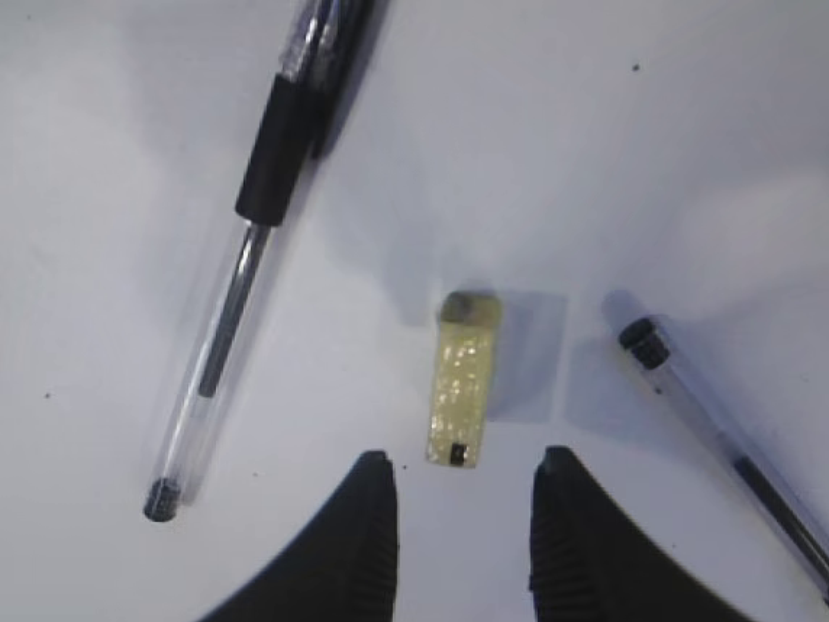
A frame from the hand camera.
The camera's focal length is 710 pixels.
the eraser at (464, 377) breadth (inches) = 0.5
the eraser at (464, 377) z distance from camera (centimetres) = 14.4
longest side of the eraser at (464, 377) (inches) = 1.5
